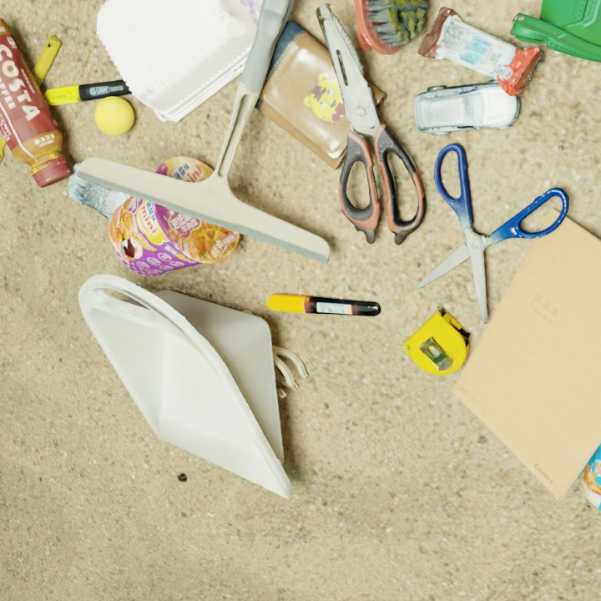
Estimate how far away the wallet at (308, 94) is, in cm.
71.2
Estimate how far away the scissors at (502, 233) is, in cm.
69.3
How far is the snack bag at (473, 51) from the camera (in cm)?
63.5
